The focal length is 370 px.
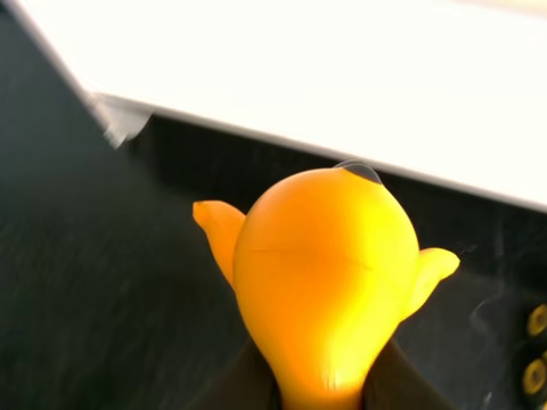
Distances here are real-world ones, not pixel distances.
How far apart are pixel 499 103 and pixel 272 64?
0.188 metres

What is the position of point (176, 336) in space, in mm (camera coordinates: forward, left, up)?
(306, 79, -108)

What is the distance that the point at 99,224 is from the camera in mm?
362

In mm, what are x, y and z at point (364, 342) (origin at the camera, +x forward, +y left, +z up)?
(67, -17, -25)

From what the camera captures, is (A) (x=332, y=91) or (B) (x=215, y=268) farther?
(B) (x=215, y=268)

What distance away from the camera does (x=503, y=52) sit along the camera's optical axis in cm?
30.6

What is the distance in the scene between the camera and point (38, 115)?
1.432 feet

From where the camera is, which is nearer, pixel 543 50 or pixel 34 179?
pixel 543 50

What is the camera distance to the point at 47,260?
0.347m

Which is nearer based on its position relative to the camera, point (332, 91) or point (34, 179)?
point (332, 91)

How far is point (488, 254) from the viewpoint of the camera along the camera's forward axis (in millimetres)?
322

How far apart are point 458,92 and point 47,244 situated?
1.269ft

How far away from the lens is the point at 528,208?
0.339 metres

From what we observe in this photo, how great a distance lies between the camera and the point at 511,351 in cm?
28.2

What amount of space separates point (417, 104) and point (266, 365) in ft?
0.881

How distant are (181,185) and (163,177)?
2.2 centimetres

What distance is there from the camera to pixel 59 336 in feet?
1.029
